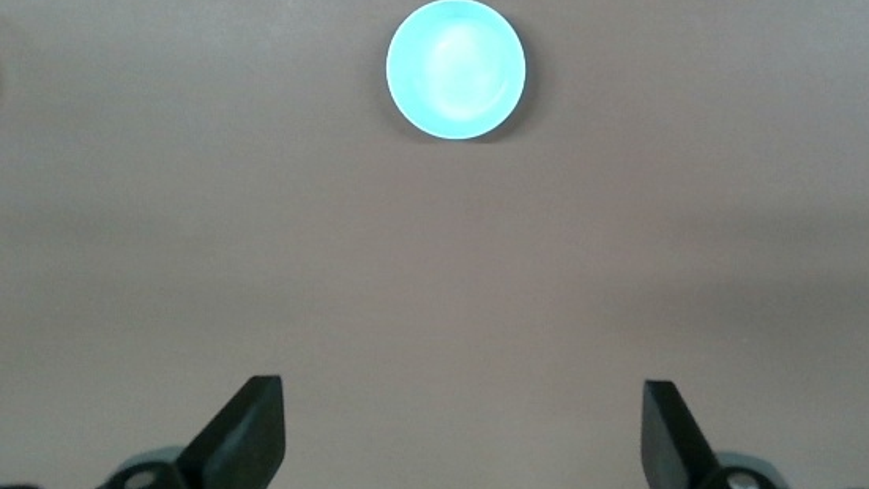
Question: To center the gripper on the blue bowl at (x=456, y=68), go left or right?
Answer: left

Question: How far must you still advance to be level with the blue bowl in cm?
Answer: 41.1

